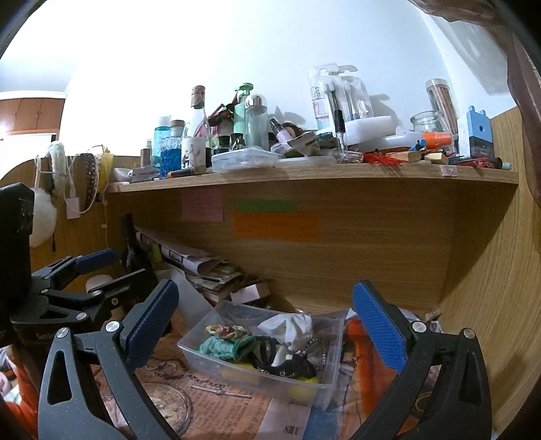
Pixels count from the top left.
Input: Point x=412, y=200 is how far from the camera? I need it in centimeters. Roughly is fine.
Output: Point x=412, y=200 lies at roughly 35 centimeters from the camera.
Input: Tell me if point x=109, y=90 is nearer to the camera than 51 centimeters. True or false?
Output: false
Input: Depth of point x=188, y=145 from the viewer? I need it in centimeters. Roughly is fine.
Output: In this image, the depth of point x=188, y=145 is roughly 31 centimeters.
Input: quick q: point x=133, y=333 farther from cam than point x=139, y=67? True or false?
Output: false
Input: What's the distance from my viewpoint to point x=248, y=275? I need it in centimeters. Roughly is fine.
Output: Point x=248, y=275 sits 53 centimeters from the camera.
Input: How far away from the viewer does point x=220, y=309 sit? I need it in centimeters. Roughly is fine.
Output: Looking through the camera, point x=220, y=309 is about 42 centimeters away.
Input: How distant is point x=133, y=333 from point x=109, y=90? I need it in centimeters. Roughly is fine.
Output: A string stretched from point x=109, y=90 to point x=133, y=333 would measure 123 centimeters.
